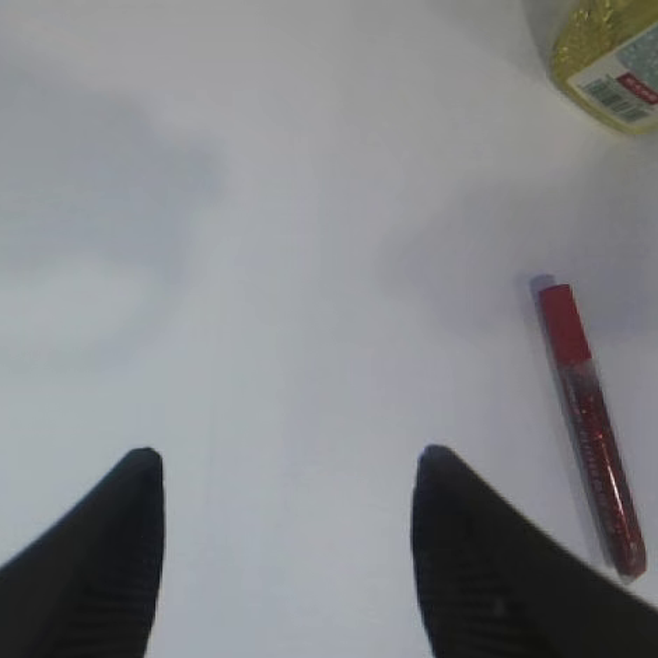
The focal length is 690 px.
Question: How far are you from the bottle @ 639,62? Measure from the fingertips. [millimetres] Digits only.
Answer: 222

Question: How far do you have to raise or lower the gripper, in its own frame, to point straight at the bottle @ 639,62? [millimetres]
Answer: up by 67

